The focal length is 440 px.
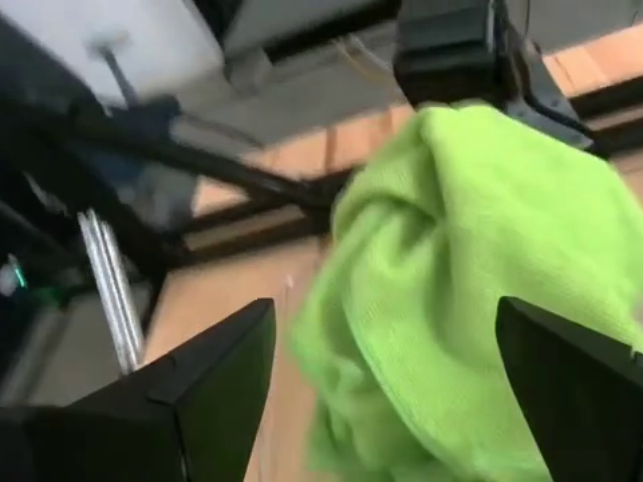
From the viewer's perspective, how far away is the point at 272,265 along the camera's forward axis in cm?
44.1

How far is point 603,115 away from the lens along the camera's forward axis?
36.5 cm

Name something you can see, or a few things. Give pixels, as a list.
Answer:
- green towel (490,255)

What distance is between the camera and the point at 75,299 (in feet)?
1.812

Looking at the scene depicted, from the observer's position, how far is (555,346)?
0.078m

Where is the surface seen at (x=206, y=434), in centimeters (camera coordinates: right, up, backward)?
(-1.8, -3.0, -6.8)

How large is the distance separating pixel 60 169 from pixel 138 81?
3.276m

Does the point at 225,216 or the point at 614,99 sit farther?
the point at 225,216

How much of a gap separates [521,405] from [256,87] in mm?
3099

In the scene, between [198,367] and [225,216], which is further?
[225,216]

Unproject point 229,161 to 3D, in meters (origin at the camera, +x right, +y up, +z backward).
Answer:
(-0.081, 0.071, -0.394)

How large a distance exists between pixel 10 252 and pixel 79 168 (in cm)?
26.2

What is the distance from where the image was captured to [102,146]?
0.375 meters

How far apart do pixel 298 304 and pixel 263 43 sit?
1.675ft

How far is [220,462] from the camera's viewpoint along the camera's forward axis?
0.242 feet

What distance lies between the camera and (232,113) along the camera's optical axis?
9.412ft

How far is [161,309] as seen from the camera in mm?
474

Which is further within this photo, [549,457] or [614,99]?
[614,99]
